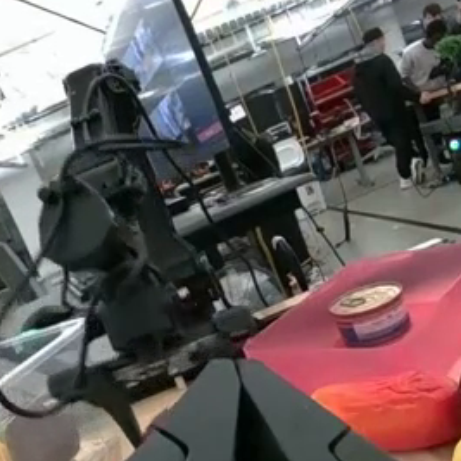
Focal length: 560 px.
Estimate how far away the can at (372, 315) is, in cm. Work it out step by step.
True size ≈ 7.4 cm
Edge pixels: (337, 327), (403, 305)
Size in pixels = √((403 − 337)² + (327 − 305)²) = 70 px
Depth = focal length × true size ÷ size in pixels = 560 × 7.4 ÷ 70 = 59.2 cm
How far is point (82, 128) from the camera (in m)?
0.607
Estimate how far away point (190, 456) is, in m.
0.067
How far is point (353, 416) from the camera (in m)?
0.431
